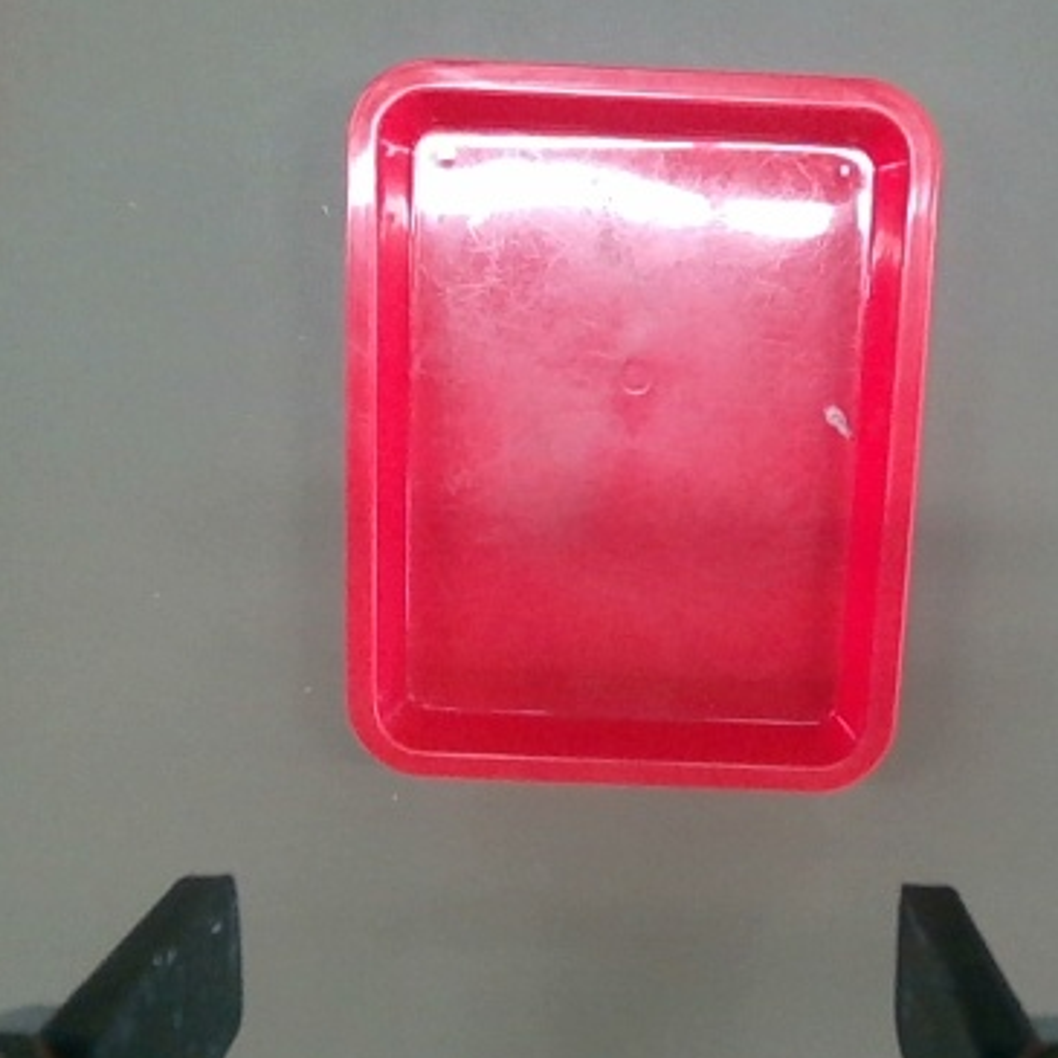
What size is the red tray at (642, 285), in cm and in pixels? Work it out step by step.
Real size: about 32.8 cm
Opposite edges: (621, 779), (647, 73)
Apparent size = sqrt((647 - 621)^2 + (779 - 73)^2) = 706 px
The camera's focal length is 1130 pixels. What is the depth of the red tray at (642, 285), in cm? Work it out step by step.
Distance from the camera = focal length * real size / apparent size = 1130 * 32.8 / 706 = 52.5 cm
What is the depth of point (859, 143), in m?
0.517
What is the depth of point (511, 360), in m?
0.540
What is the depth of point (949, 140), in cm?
52.4
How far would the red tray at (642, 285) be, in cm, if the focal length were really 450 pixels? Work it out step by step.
Distance from the camera = focal length * real size / apparent size = 450 * 32.8 / 706 = 20.9 cm
